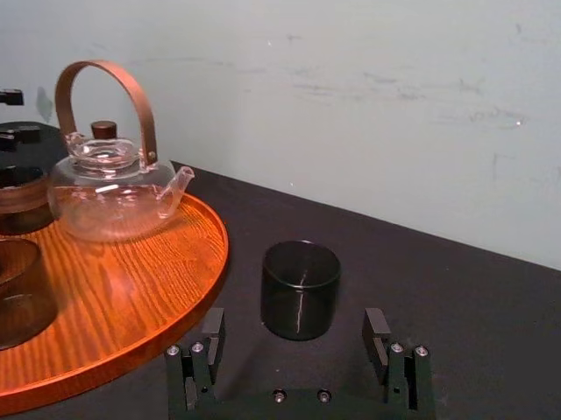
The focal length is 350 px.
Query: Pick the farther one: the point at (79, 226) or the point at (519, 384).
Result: point at (79, 226)
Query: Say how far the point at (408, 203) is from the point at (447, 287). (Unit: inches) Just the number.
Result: 5.5
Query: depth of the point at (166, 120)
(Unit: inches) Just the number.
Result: 24.6
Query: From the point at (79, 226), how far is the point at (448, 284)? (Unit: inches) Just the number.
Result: 15.8
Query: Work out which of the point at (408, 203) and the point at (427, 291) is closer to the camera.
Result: point at (427, 291)
